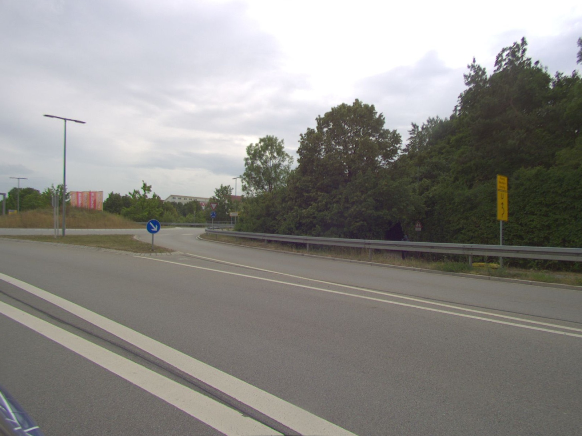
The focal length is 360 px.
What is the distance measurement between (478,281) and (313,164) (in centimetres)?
1313

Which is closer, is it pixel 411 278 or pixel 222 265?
pixel 411 278

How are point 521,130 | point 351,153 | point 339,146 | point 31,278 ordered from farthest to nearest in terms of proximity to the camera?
point 339,146
point 351,153
point 521,130
point 31,278

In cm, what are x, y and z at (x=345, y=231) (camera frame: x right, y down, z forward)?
(277, 66, 1858)

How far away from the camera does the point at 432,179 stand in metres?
30.6

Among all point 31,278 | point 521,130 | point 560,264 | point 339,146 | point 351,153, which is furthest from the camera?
point 339,146

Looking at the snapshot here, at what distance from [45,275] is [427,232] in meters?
22.5

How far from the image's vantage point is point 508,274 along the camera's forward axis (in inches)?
376

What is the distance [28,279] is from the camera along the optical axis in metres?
8.79

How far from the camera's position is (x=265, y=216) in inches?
932

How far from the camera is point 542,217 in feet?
46.3

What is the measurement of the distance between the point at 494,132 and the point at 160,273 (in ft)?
61.0

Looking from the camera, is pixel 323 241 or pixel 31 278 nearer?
pixel 31 278

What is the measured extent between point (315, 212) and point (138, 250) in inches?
353

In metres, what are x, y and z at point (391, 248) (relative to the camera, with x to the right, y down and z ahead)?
(3.62, 1.07, 13.12)

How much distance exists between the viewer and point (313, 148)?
21.2 metres

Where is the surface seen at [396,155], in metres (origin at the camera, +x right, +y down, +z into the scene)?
(6.21, -3.59, 21.36)

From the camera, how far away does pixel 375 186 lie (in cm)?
2023

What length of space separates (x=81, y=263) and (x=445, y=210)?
18237 mm

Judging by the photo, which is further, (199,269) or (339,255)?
(339,255)

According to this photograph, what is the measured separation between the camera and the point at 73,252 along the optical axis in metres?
15.2

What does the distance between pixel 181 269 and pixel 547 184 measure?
44.0ft

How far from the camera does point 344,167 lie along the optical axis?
1942 cm
